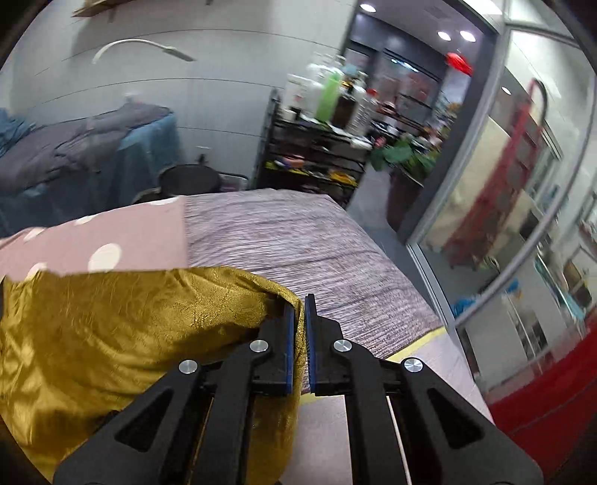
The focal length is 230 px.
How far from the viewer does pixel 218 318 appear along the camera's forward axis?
6.01 inches

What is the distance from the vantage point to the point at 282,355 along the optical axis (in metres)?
0.074

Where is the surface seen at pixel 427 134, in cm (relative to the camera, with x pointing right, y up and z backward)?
(255.6, 205.2, -356.4)

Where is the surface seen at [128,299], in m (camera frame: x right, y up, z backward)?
(-0.153, -0.055, -0.165)

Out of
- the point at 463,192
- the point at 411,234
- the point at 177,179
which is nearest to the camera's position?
the point at 177,179

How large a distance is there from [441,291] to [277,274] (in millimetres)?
1570

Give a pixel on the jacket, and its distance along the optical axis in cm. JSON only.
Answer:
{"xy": [130, 335], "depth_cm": 15.6}

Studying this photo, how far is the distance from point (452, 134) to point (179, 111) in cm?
179.1

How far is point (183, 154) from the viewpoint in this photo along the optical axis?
121.7 cm

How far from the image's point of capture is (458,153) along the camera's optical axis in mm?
1224

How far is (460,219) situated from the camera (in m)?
1.593

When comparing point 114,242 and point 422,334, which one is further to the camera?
point 114,242

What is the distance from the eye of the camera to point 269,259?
0.976 ft

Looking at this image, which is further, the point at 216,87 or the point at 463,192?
the point at 463,192

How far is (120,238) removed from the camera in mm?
321

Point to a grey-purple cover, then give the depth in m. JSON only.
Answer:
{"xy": [298, 242], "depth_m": 0.330}

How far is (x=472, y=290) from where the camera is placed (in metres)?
1.470

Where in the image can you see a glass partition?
(522, 206)

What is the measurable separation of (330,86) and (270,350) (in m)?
0.854

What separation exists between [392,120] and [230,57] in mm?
3784
